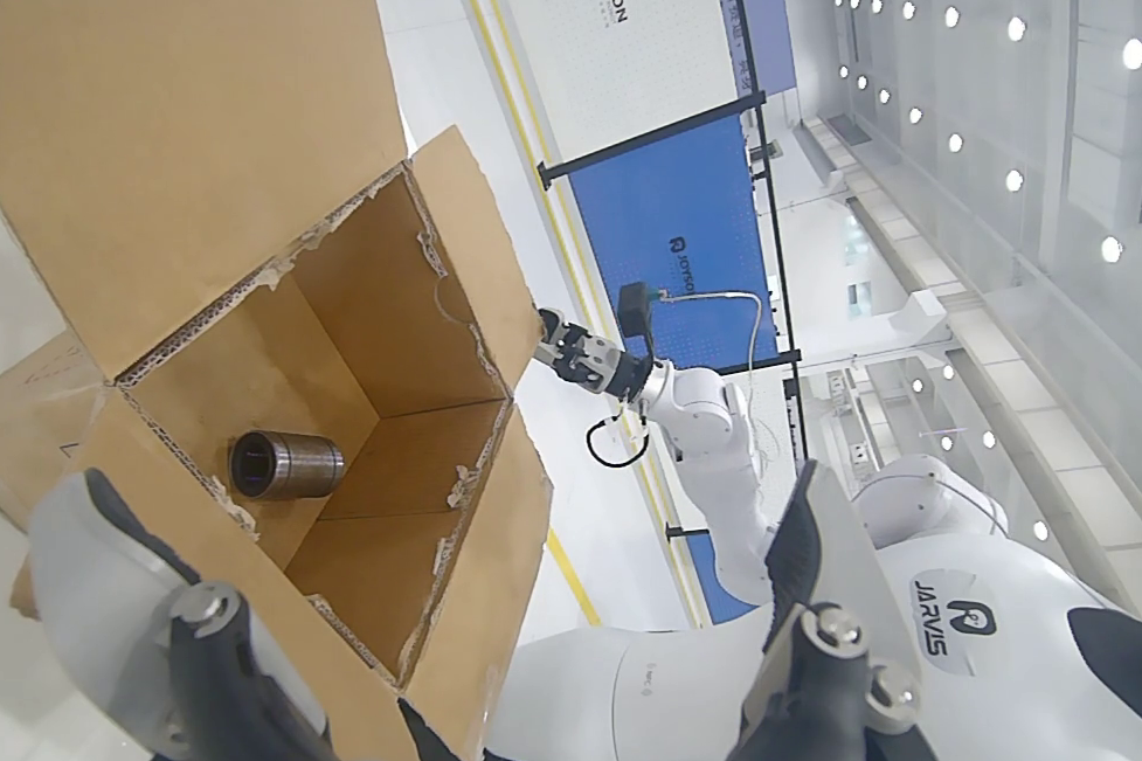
From this photo, how wide is the cylinder?
a) 0.033 meters b) 0.069 meters c) 0.048 meters d) 0.023 meters
Answer:
c
The cylinder: how long?
a) 0.457 meters b) 0.084 meters c) 0.260 meters d) 0.148 meters
Answer:
b
Let me check the distance from the cardboard box located at column 188, row 147 to the cylinder located at column 267, row 464.
a) 0.116 meters b) 0.247 meters
Answer:
b
The cylinder or the cardboard box located at column 188, row 147: which one is farther away from the camera?
a) the cylinder b) the cardboard box
Answer:
a
